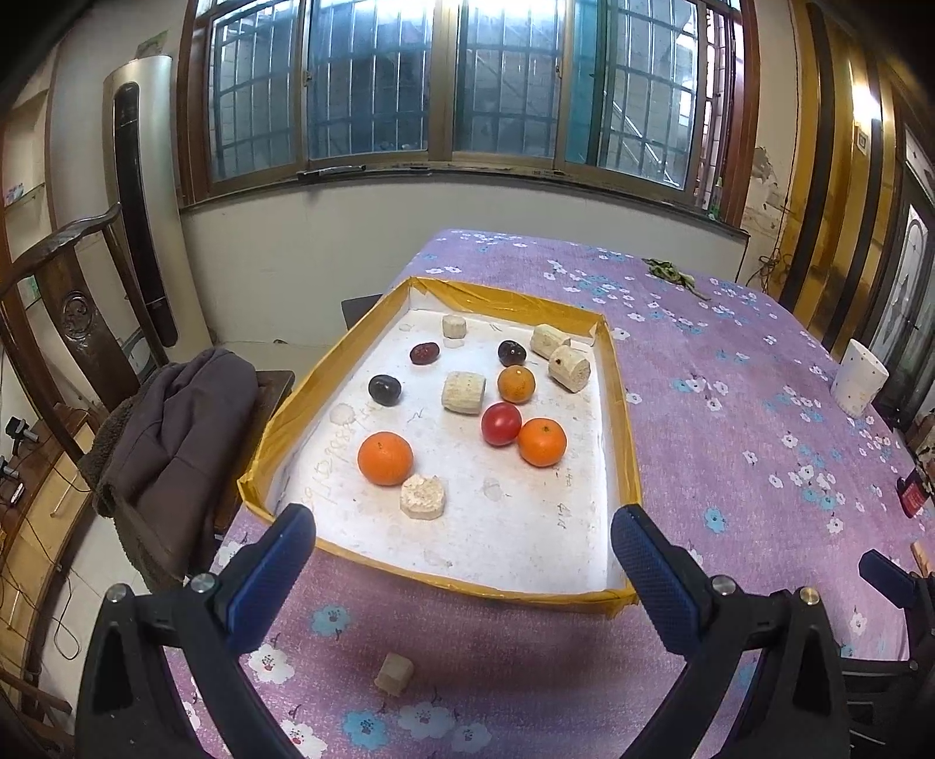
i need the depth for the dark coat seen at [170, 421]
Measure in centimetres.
Roughly 50.1 centimetres
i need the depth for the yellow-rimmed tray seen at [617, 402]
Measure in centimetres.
Roughly 26.5 centimetres
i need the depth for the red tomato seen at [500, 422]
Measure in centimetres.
Roughly 24.8 centimetres
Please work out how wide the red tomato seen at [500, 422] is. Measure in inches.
Roughly 1.2 inches
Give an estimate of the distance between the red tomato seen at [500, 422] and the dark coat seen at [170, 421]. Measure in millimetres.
Roughly 619 millimetres
